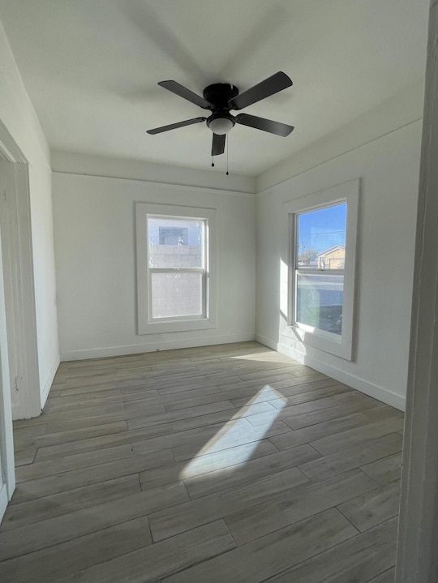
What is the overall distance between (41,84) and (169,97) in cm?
97

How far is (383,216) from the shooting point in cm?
246

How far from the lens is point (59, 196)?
3.21m

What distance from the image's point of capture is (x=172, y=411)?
232 centimetres

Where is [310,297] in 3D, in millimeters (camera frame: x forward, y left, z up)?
(3454, -1123, -73)

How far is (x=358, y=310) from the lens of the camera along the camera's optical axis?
274cm

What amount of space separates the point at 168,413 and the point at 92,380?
1101 mm

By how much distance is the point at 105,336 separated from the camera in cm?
359

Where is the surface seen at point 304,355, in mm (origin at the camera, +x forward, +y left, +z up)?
(3447, -1045, -782)

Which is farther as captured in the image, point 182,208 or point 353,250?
point 182,208

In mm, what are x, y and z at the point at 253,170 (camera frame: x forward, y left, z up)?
(3944, -490, 1757)

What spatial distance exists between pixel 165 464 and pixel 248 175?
12.5 ft

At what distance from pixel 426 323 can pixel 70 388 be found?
3011mm

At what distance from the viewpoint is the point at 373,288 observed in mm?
2588

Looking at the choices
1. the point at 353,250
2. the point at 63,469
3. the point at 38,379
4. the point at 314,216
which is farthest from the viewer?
the point at 314,216

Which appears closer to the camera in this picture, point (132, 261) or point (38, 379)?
point (38, 379)

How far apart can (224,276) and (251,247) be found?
650 mm

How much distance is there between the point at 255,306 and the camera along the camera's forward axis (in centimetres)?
444

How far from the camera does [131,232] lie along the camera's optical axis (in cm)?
359

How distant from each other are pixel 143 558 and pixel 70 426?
1.22m

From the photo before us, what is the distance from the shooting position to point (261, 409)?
2.38m

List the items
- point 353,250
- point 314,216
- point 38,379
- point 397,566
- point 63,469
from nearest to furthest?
point 397,566, point 63,469, point 38,379, point 353,250, point 314,216
